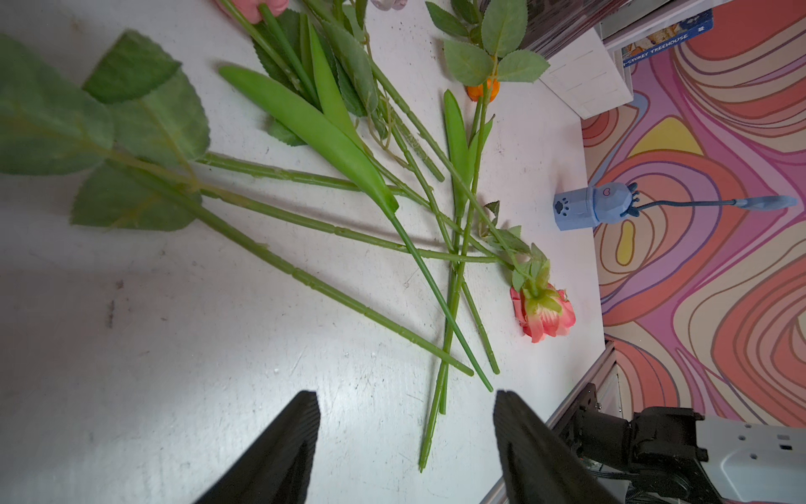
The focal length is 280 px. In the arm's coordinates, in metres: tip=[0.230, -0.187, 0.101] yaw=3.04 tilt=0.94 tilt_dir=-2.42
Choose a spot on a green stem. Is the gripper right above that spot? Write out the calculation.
Green stem: at (147, 179)
Spot straight below the gripper: (295, 362)
Error right in the picture ≈ -0.071 m
Error up in the picture ≈ 0.073 m
Picture right, in the arm's axes = (cos(yaw), sin(yaw)) = (cos(3.04), sin(3.04)) = (-0.995, 0.101)
Picture up, in the arm's axes = (-sin(yaw), cos(yaw)) = (-0.101, -0.995)
Move = error right × picture right + error up × picture up = -0.071 × (-0.995, 0.101) + 0.073 × (-0.101, -0.995) = (0.063, -0.080) m
Target = tip + move = (0.230, -0.187) + (0.063, -0.080) = (0.293, -0.267) m
Distance to move = √(0.063² + (-0.080)²) = 0.102 m
Lined up (within 0.02 m)? 0.102 ≥ 0.02, so no
